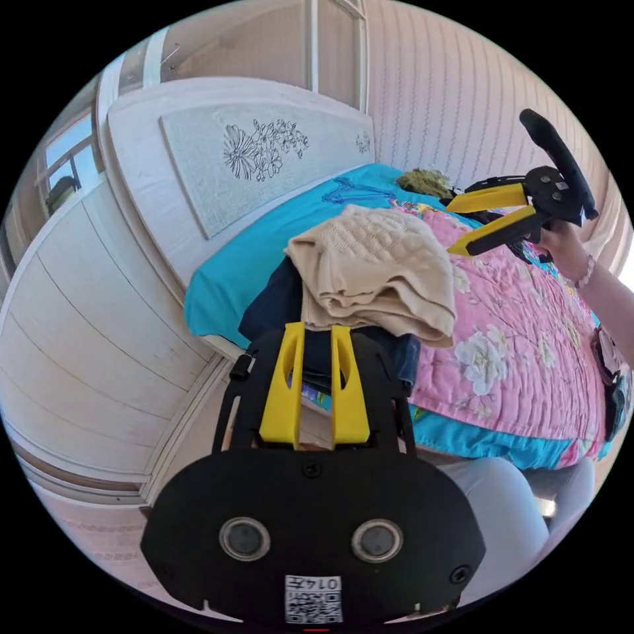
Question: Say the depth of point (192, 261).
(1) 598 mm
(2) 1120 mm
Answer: 1

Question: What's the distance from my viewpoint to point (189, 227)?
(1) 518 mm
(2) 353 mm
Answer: 1

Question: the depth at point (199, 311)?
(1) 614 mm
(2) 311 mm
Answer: 1

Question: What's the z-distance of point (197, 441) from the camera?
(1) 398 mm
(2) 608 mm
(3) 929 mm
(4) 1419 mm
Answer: 3

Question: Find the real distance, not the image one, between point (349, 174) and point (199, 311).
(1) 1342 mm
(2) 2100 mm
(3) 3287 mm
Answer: 1

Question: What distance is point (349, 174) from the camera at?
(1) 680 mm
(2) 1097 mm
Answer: 2

